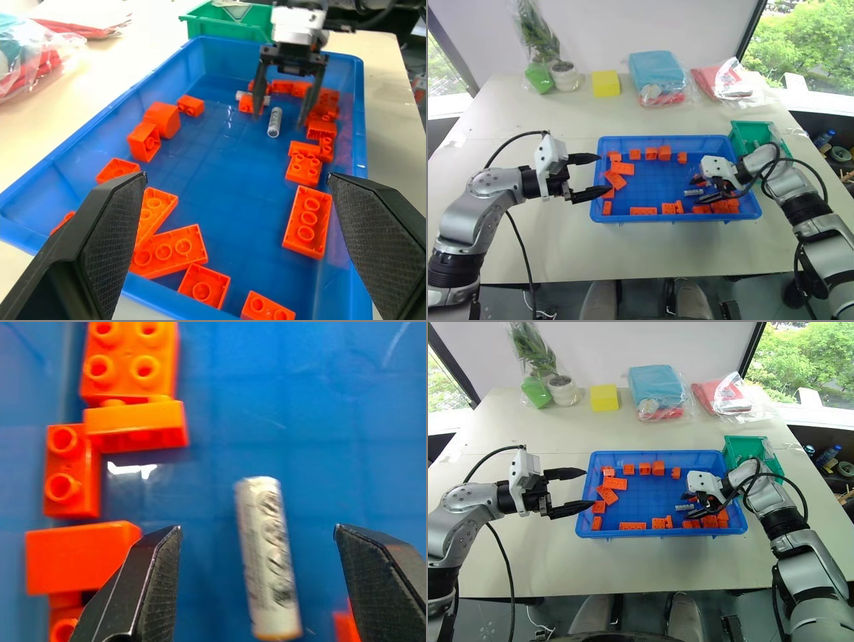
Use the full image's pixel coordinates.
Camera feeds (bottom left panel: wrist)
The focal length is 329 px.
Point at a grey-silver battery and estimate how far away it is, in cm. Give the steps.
Position in the image: (268, 558)
Edges: (243, 563), (291, 556)
Apparent span = √((291 − 243)² + (563 − 556)²) = 49 px
Physical span ≈ 1.6 cm
Distance from the camera = focal length × physical span ÷ apparent span = 329 × 1.6 ÷ 49 = 10.7 cm
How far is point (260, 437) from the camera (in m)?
0.133
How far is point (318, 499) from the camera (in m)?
0.126
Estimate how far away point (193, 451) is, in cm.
13.2
